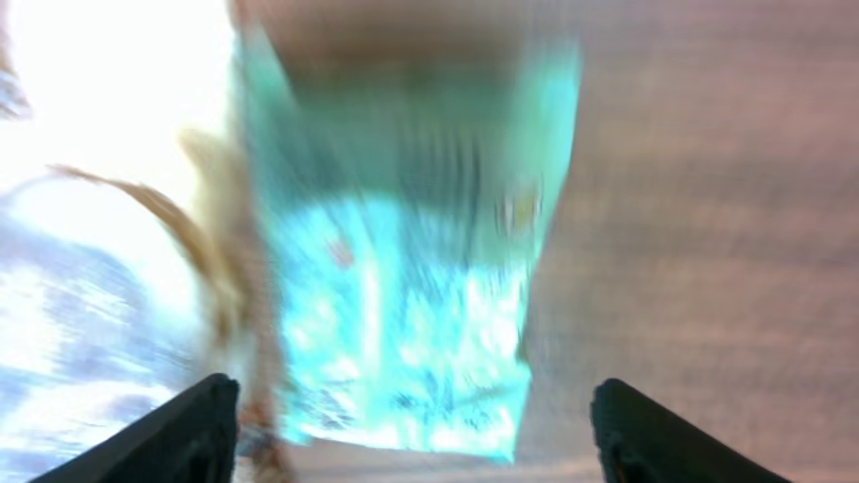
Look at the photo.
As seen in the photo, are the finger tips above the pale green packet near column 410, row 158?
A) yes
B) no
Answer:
B
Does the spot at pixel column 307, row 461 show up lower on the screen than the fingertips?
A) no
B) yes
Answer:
B
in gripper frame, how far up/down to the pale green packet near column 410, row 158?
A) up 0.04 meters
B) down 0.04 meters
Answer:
A
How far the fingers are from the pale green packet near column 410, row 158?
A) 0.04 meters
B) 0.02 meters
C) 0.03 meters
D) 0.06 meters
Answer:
D
